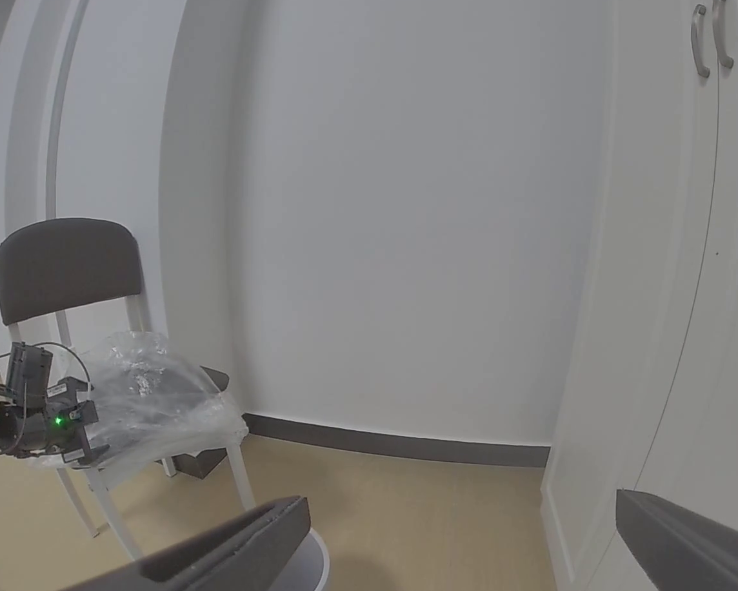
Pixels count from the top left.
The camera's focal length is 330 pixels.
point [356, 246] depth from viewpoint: 98.8 cm.
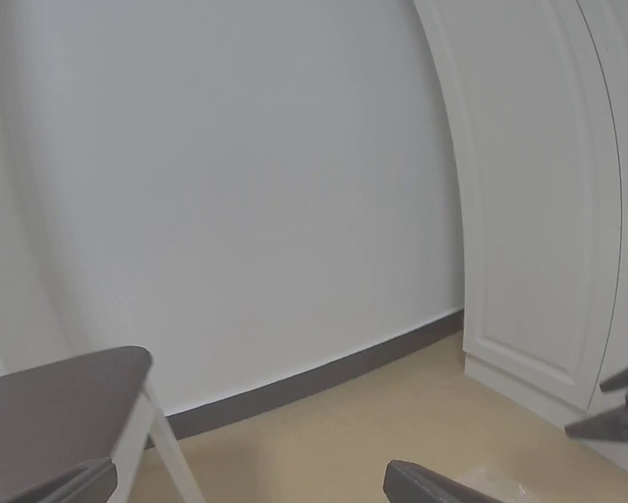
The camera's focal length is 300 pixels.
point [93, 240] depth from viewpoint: 57.6 cm.
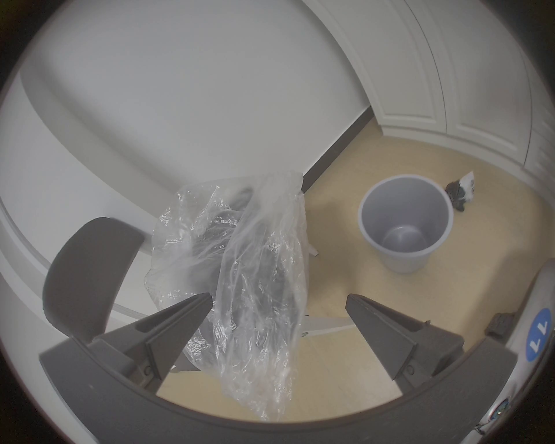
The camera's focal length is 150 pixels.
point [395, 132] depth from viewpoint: 62.6 cm.
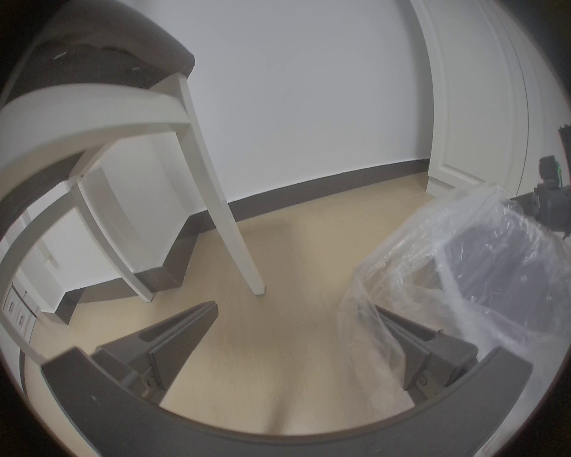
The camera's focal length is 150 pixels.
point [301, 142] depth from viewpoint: 53.9 cm.
